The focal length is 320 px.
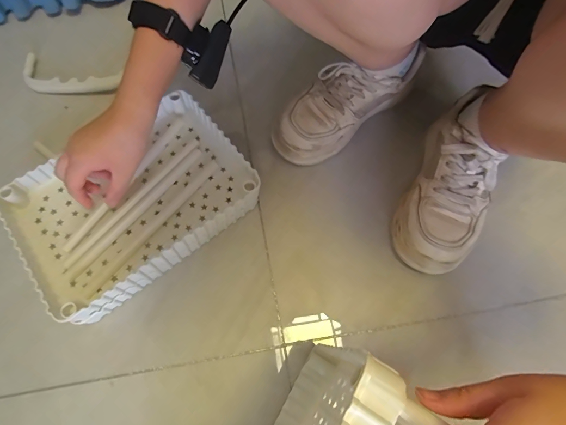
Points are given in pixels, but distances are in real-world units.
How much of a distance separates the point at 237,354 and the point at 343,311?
0.146 m

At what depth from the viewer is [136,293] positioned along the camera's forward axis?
0.398m

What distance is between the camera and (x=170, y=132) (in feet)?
1.460

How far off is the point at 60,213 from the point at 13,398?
224 millimetres

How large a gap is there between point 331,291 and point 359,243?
0.079m

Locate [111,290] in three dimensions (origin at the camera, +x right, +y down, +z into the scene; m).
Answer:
(-0.192, 0.087, 0.339)

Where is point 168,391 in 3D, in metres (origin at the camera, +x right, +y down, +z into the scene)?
(-0.137, 0.214, 0.369)

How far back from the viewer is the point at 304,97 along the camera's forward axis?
46.7cm

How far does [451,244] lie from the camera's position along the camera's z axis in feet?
1.318

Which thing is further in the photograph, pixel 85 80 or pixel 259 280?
pixel 85 80

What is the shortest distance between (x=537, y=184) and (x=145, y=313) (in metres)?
0.597

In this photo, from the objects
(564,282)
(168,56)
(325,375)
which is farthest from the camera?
(564,282)

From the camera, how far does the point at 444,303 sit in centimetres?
43.7

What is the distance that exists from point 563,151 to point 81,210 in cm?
50.4

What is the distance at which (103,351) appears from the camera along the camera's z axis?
37.3cm

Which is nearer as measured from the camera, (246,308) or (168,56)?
(168,56)

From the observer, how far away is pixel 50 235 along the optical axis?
383 millimetres

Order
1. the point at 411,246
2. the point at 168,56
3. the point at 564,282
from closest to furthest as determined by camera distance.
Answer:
the point at 168,56 < the point at 411,246 < the point at 564,282

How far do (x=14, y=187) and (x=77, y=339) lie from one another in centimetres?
20.8

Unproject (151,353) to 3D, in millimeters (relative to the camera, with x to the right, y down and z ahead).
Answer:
(-163, 173, 377)

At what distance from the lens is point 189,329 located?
388 millimetres

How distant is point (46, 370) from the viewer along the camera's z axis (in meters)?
0.360

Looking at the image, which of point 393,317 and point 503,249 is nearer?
point 393,317
